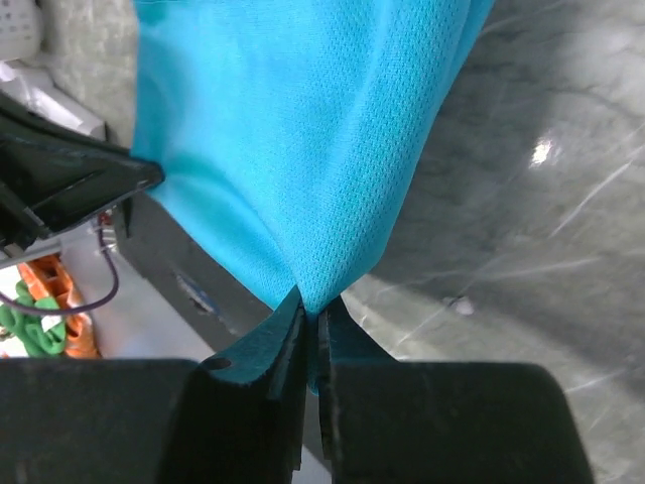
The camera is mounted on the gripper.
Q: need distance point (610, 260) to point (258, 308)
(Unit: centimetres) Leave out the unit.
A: 22.0
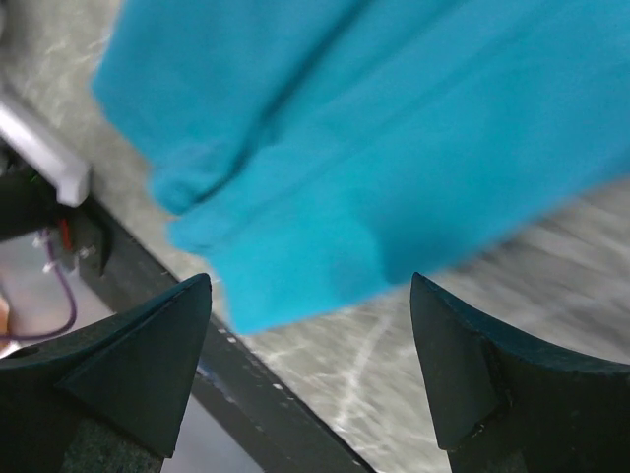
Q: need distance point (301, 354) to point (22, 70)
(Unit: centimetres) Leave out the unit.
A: 35.8
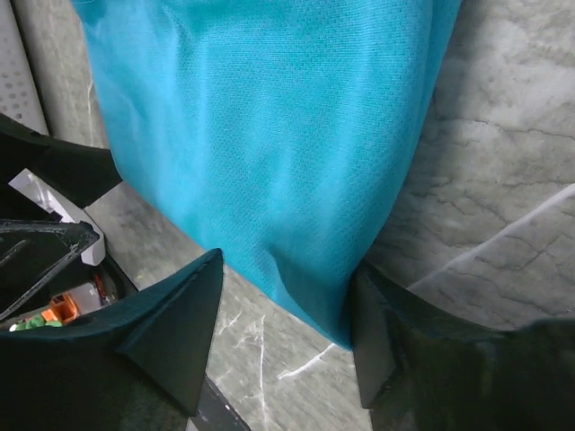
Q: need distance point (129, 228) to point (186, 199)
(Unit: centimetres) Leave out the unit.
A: 19.3
